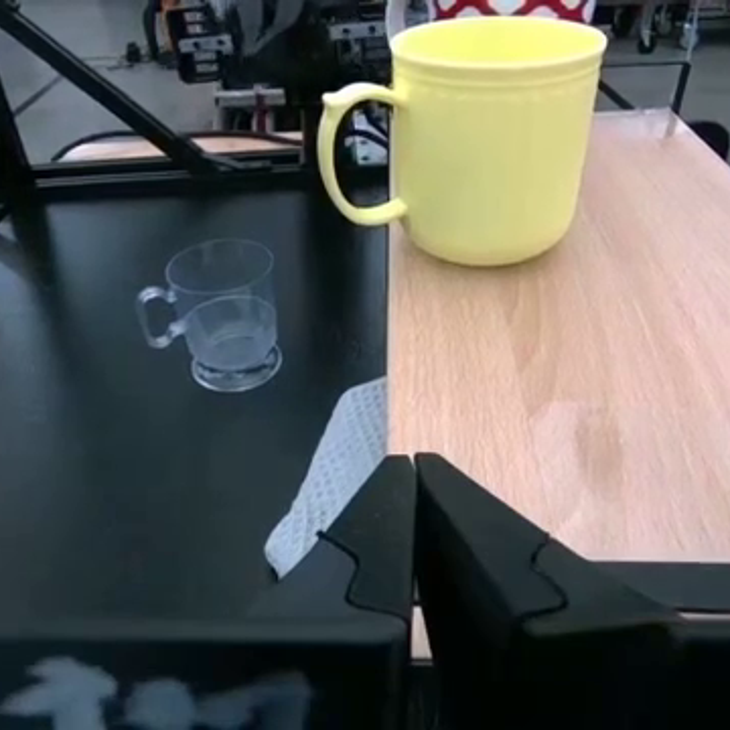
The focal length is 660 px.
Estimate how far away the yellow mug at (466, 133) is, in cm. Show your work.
True span ≈ 11.1 cm
Opposite edges: (323, 107), (584, 156)
Apparent span = √((584 - 323)² + (156 - 107)²) = 266 px
Depth = focal length · true span / apparent span = 660 · 11.1 / 266 = 27.5 cm
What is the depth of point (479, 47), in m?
0.292
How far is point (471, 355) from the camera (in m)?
0.250
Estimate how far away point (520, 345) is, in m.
0.253
